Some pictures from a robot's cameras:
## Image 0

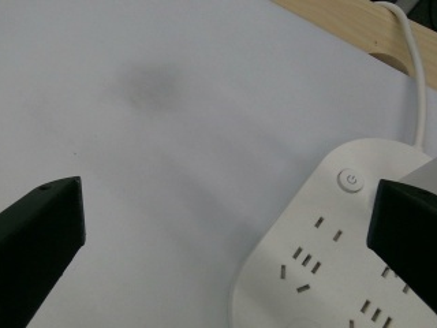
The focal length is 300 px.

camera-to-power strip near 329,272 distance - 17.6 cm
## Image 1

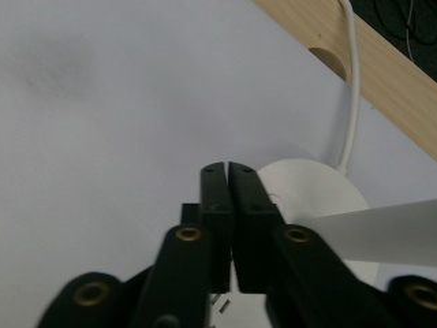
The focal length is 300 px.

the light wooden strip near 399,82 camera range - 30.6 cm
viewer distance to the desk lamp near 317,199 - 19.4 cm
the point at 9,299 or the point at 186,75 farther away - the point at 186,75
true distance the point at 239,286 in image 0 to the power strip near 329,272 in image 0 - 5.3 cm
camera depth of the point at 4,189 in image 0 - 21.8 cm
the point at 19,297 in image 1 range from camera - 16.3 cm
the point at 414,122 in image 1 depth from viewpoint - 29.5 cm
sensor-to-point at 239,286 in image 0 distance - 17.1 cm
